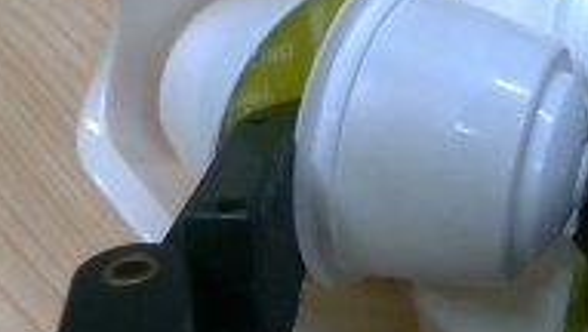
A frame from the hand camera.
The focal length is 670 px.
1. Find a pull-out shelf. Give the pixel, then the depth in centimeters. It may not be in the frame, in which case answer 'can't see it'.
can't see it
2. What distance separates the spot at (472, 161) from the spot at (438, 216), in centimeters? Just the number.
0.8
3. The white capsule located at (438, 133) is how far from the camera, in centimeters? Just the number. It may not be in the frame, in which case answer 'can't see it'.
7.8
